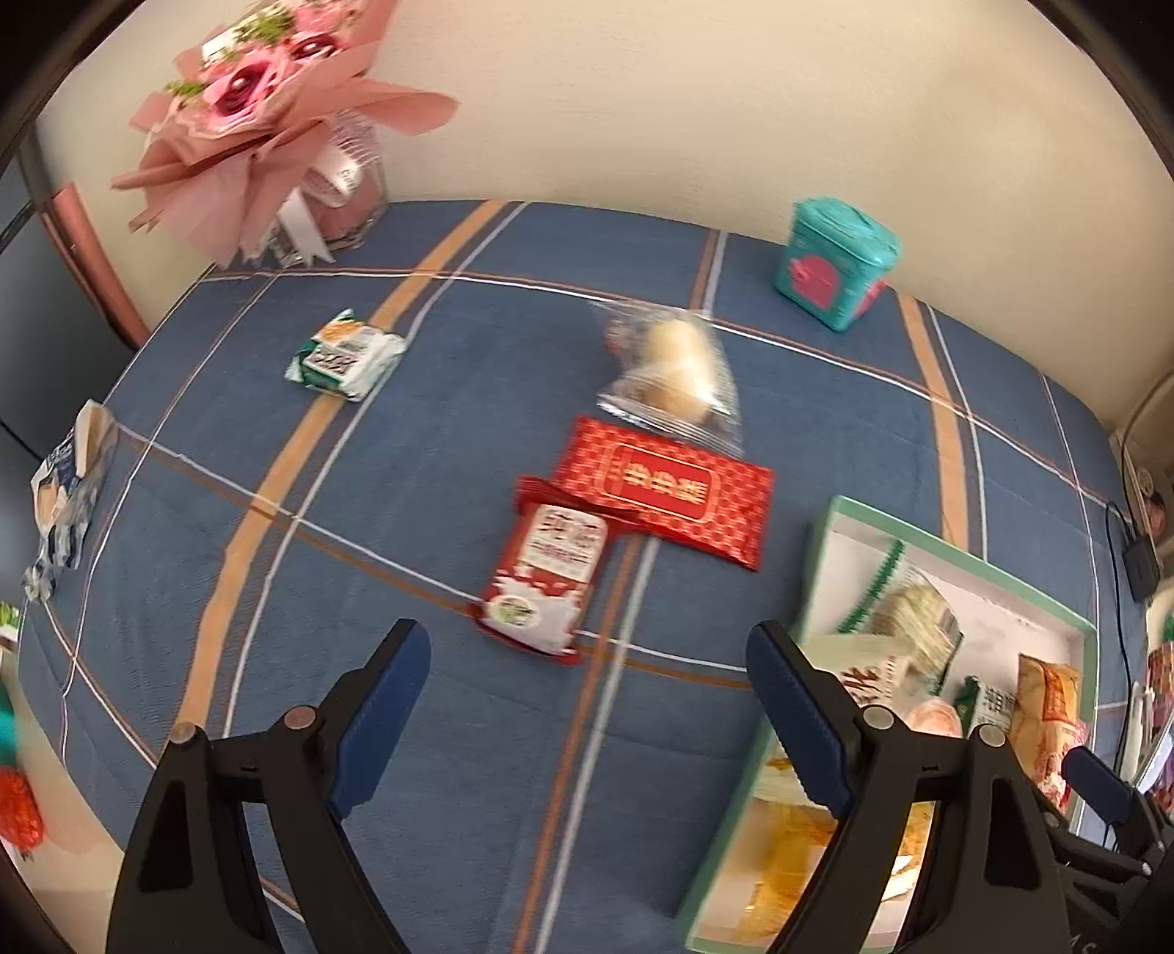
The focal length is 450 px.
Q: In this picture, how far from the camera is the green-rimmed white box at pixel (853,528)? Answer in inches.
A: About 8.5 in from the camera.
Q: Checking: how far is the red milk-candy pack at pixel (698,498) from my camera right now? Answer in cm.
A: Estimated at 22.8 cm.
